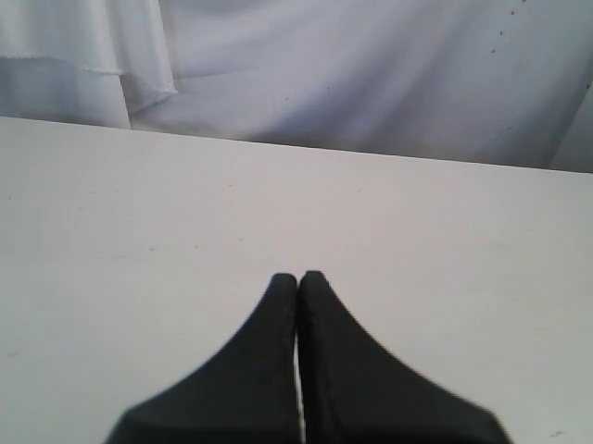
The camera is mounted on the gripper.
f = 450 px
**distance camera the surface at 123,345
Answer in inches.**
13.8

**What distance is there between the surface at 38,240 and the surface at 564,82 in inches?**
33.4

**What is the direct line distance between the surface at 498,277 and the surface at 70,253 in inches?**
16.4

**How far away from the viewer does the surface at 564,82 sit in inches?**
32.0

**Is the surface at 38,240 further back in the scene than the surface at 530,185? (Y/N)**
N

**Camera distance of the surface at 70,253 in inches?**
17.3

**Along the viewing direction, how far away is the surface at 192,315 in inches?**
15.0

